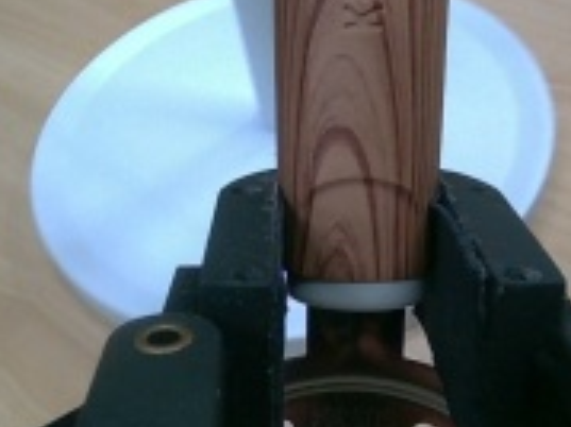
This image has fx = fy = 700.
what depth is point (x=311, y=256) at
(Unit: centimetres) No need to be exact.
10 cm
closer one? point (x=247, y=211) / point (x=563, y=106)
Point (x=247, y=211)
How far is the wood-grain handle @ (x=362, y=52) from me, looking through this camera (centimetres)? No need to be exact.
9 cm
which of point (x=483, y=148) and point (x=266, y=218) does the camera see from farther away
Point (x=483, y=148)
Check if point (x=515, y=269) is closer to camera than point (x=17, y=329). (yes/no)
Yes
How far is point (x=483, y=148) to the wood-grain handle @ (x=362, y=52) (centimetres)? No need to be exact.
17 cm
